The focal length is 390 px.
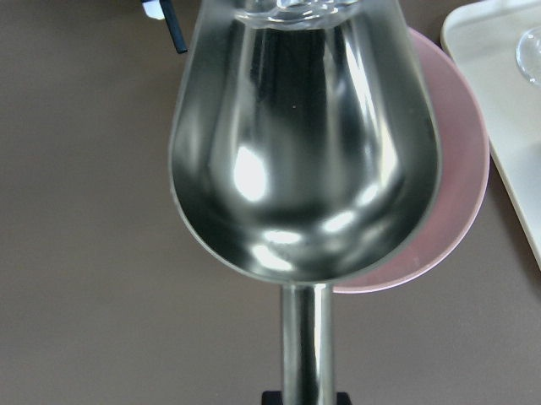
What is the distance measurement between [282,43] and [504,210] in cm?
29.0

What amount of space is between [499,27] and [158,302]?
0.418 metres

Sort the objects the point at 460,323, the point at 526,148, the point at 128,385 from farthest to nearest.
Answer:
the point at 526,148
the point at 460,323
the point at 128,385

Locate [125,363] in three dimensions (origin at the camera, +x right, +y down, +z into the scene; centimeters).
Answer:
(-11.8, 13.1, 31.6)

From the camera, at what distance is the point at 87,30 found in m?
0.367

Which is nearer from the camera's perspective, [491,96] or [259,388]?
[259,388]

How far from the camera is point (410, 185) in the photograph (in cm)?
14.2

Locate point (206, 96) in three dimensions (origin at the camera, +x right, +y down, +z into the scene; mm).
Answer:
(-25, -41, 154)

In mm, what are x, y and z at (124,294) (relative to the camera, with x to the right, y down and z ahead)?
(-122, 78, 326)

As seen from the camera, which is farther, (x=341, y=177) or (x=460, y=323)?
(x=460, y=323)

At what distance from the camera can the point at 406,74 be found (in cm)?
18.1

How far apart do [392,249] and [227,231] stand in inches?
2.27

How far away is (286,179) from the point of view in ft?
0.489

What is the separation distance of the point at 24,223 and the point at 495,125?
17.03 inches

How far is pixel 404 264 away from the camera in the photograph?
0.256 m

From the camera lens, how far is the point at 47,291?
32.3 centimetres

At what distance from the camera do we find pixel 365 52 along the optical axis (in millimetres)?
163

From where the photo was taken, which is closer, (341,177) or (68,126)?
(341,177)

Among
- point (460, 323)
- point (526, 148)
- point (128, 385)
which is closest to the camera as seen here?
point (128, 385)

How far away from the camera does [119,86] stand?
359mm

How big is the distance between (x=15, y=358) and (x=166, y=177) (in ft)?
0.620

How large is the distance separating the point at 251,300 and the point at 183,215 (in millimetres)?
206

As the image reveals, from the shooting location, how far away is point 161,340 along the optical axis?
320 millimetres
